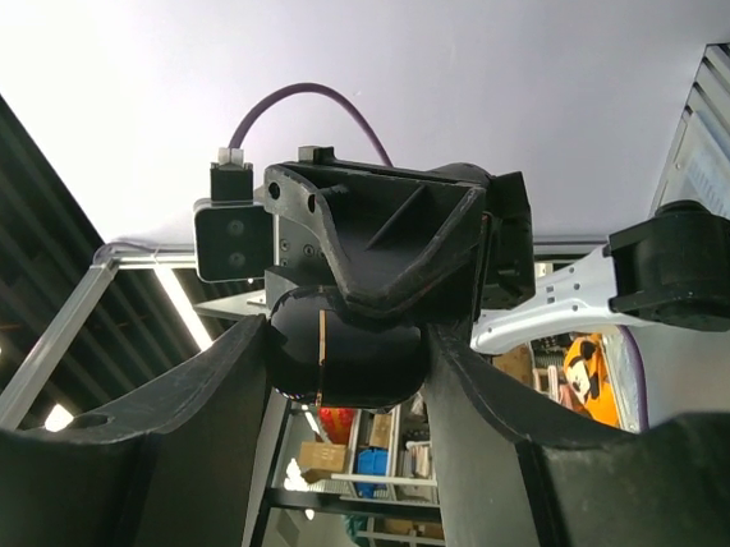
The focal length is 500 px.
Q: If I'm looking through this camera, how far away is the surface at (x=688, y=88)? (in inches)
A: It's about 23.6 inches away.
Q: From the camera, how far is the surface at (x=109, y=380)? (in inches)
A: It's about 120.9 inches away.
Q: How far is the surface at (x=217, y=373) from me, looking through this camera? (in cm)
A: 9.7 centimetres.
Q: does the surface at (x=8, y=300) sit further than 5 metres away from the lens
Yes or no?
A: no
